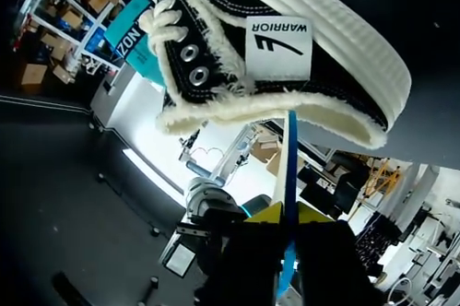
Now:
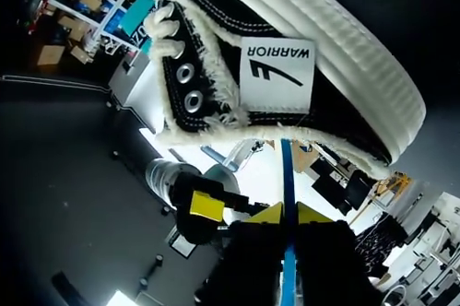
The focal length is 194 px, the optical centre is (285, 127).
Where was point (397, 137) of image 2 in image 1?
[390, 101]
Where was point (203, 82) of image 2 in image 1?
[208, 59]
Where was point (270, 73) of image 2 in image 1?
[274, 45]
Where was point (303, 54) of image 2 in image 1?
[302, 29]
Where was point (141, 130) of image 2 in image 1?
[125, 151]
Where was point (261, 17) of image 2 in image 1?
[261, 0]
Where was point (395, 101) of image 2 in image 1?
[383, 68]
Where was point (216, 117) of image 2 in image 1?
[223, 86]
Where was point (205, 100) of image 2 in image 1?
[211, 74]
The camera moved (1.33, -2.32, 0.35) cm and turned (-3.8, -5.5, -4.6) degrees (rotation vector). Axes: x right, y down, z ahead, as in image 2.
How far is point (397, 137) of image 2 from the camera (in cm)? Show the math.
Same point in image 1: (390, 101)
Lens distortion: too large to triangulate
Depth ~ 9.7 cm
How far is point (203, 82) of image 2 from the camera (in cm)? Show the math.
Same point in image 1: (208, 59)
Lens distortion: too large to triangulate
Depth ~ 9.2 cm
